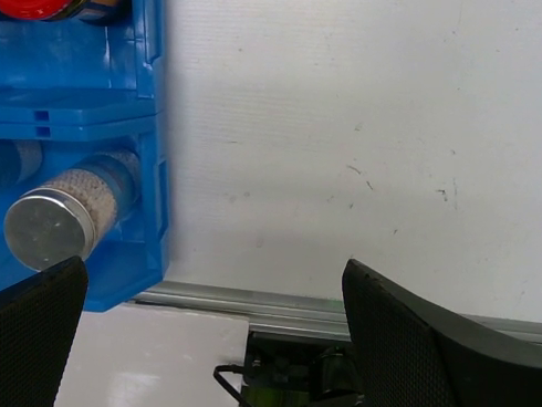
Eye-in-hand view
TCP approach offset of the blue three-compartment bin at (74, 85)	264 millimeters
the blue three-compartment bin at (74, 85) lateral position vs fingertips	140 millimeters left
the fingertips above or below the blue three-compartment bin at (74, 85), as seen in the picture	below
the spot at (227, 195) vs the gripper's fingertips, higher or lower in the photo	higher
